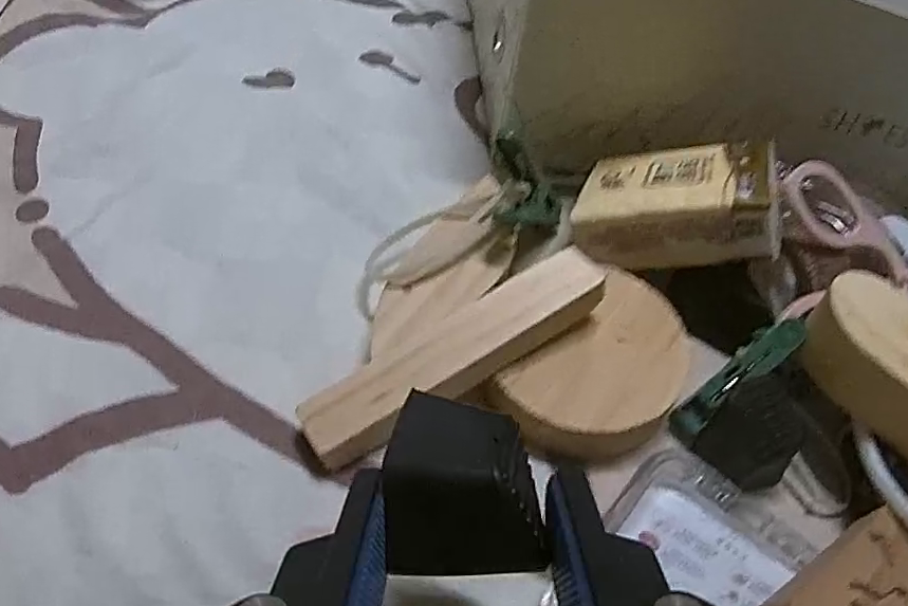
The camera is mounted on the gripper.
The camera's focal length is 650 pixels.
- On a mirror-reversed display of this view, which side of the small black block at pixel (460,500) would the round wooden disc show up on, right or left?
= left
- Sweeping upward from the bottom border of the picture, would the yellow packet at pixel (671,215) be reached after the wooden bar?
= yes
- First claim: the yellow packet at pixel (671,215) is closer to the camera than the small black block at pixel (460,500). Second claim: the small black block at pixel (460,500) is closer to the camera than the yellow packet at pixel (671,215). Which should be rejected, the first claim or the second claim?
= the first claim
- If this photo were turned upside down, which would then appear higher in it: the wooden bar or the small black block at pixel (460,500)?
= the small black block
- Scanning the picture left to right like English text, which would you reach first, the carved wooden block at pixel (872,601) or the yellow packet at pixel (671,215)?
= the yellow packet
